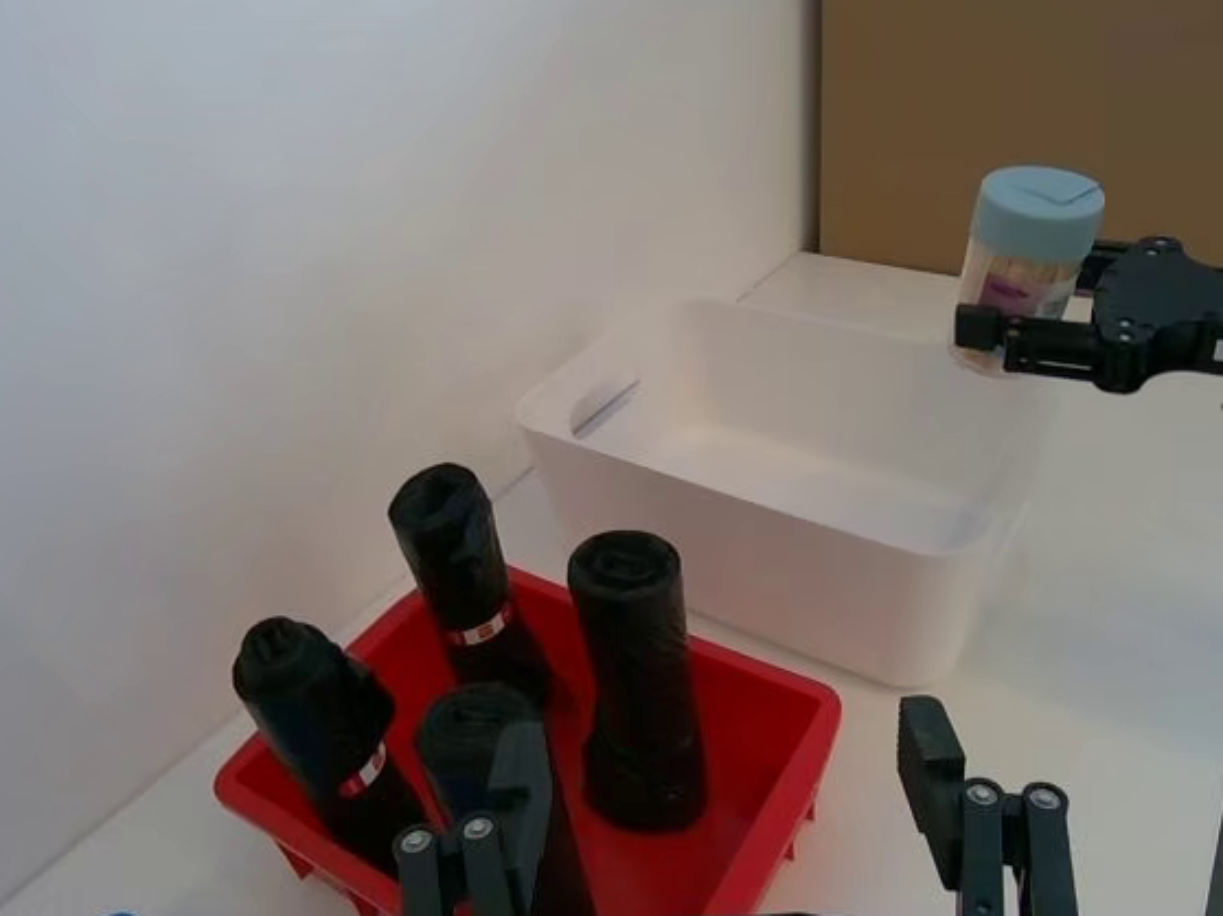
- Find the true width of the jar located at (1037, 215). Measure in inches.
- Something like 1.9 in.
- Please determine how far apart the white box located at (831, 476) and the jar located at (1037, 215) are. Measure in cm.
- 31.5 cm
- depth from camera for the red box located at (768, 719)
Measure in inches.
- Depth: 16.6 in.
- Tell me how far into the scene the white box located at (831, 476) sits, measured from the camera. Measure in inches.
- I'd say 25.2 in.
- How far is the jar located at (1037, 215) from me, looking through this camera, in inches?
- The camera is 13.7 in from the jar located at (1037, 215).
